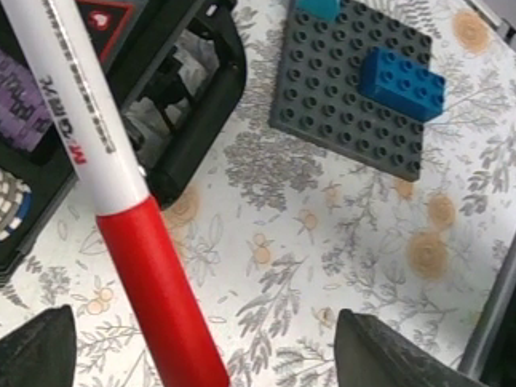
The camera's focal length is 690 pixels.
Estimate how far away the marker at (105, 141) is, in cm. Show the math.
True span: about 1.0 cm
Edge pixels: (68, 157), (126, 133)
Span in pixels = sqrt((126 - 68)^2 + (157 - 133)^2) = 63 px
Depth = focal length * true span / span in pixels = 690 * 1.0 / 63 = 11.0 cm
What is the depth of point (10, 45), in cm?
36.3
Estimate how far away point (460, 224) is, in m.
0.544
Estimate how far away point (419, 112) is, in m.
0.523
